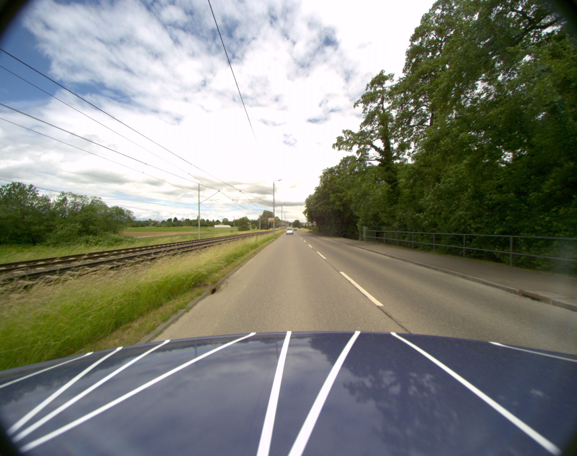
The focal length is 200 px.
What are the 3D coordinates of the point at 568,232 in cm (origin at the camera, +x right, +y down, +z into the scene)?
(842, 6, 611)

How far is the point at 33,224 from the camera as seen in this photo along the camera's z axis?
29981mm

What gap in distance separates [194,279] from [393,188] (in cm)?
1836

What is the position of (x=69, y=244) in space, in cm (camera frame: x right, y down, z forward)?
(-3294, 216, 3028)

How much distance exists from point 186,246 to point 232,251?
11871 millimetres

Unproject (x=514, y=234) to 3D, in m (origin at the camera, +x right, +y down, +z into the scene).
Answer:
(8.72, 0.17, 7.87)

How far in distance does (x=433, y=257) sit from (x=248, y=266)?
955 centimetres

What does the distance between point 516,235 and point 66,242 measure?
157 feet

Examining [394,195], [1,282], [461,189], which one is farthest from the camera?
[394,195]

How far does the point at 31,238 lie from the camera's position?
31.6 m

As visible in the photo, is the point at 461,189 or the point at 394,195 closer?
the point at 461,189

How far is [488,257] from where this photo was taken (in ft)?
29.1

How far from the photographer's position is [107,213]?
1344 inches

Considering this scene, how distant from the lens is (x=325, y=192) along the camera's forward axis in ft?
104

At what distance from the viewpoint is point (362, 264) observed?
9.36 metres

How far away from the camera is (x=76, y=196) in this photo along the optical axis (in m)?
34.1

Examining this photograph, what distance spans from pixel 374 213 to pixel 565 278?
49.2ft

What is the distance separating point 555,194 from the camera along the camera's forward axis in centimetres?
635

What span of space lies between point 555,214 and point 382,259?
6086mm

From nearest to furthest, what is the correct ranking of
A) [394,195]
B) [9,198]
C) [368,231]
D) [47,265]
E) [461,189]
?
[47,265]
[461,189]
[394,195]
[368,231]
[9,198]

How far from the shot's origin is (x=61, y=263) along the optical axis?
32.7 ft

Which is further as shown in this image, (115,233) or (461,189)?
(115,233)

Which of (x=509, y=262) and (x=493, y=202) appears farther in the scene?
(x=493, y=202)
